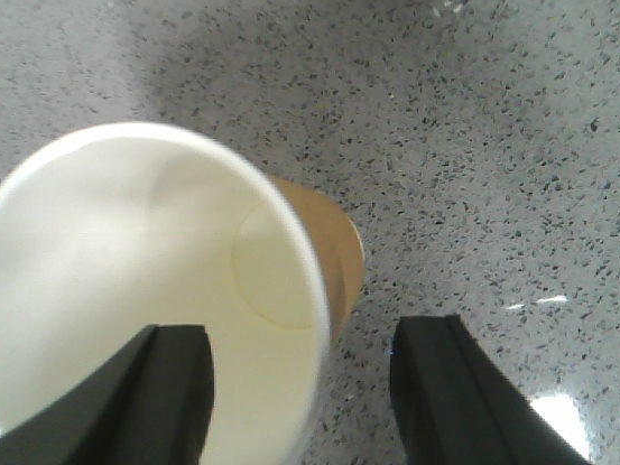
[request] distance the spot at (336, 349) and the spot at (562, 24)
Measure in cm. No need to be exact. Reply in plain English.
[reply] About 16 centimeters.
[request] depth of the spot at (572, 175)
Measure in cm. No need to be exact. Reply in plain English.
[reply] Its depth is about 21 centimeters.
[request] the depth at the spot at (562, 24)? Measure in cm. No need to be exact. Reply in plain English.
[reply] 21 centimeters or so.
